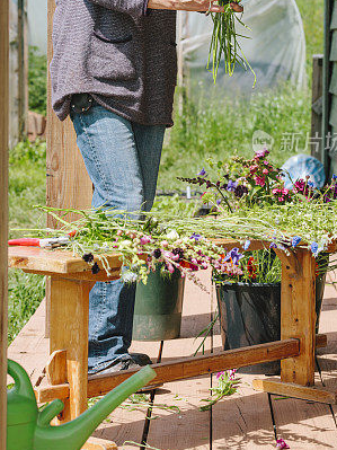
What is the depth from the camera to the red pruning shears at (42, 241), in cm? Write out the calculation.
Edge pixels: (7, 244), (74, 235)
Physical size across the view ≈ 16.8 cm
Size in pixels = √((74 - 7)² + (244 - 235)²) = 68 px
Focal length ≈ 970 px
Depth = focal length × physical size / size in pixels = 970 × 16.8 / 68 = 239.6 cm
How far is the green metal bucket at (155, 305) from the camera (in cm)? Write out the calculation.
Edge pixels: (160, 272), (155, 341)
Physical size across the view ≈ 23.7 cm
Size in pixels = √((160 - 155)² + (341 - 272)²) = 69 px
Depth = focal length × physical size / size in pixels = 970 × 23.7 / 69 = 333.2 cm
